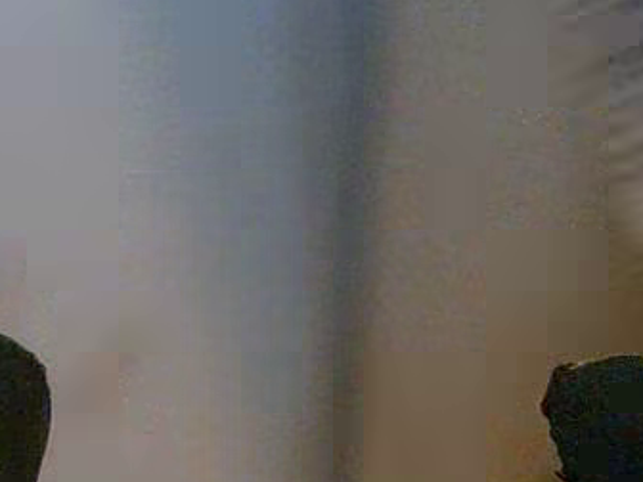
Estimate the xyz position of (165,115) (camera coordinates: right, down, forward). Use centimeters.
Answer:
(-6.7, -5.3, 33.3)

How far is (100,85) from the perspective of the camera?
311mm

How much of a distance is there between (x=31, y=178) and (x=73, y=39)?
62 millimetres

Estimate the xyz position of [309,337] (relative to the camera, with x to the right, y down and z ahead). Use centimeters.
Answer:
(-0.8, 5.8, 45.9)

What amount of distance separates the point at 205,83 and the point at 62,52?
63 mm

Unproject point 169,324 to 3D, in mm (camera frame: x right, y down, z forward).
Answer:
(-80, 44, 400)

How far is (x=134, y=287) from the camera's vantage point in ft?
1.236

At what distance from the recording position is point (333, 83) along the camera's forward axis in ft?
1.197

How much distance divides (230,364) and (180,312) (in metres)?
0.056

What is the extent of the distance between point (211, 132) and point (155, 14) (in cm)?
6.1

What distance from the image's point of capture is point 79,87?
1.006 feet

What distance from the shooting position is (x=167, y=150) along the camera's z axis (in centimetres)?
34.4

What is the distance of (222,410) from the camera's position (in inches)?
18.07

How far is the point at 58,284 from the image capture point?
0.353 m

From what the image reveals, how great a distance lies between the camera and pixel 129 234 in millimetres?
357

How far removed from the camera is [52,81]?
11.79 inches

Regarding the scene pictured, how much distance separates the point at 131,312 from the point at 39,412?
0.300m

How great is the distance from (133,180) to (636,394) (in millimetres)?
284
